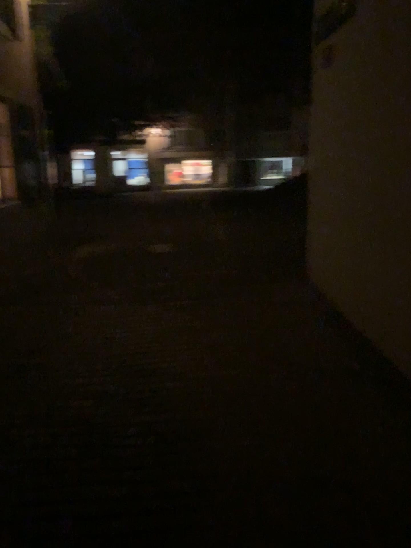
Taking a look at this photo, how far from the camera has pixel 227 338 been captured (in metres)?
3.74

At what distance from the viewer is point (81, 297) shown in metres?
4.81

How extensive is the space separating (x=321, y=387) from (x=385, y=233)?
3.37ft

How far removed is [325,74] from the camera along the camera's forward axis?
373 centimetres

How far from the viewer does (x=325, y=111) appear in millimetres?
3812

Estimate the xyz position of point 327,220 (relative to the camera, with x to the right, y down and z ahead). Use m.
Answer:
(1.03, -0.40, 3.86)

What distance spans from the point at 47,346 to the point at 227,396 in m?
1.62

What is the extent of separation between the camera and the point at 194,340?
147 inches

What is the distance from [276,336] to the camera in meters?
3.72

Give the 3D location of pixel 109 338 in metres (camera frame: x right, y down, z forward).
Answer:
(-0.80, 0.59, 3.83)

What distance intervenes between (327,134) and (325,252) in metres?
0.98

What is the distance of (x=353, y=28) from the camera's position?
311cm

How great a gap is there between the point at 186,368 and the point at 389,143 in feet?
6.45

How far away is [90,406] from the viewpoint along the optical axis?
9.24 feet

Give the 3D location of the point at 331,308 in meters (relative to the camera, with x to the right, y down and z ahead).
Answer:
(1.14, 0.36, 4.14)

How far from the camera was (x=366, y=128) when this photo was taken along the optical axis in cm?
295
